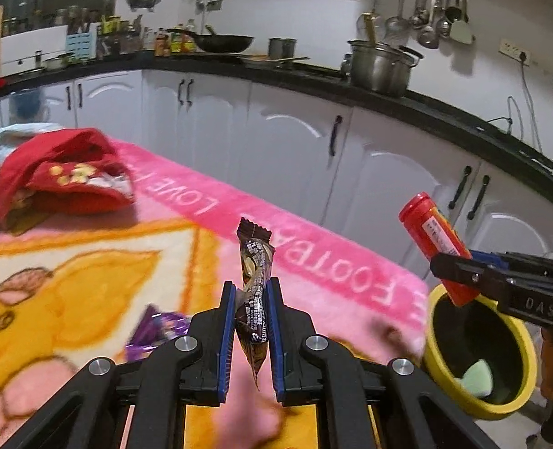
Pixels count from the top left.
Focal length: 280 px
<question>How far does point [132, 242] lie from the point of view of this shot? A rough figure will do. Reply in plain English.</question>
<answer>Its depth is about 0.31 metres.</answer>
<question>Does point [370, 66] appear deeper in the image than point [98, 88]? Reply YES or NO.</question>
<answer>NO</answer>
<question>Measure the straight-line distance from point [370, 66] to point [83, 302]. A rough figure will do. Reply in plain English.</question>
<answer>roughly 0.95 metres</answer>
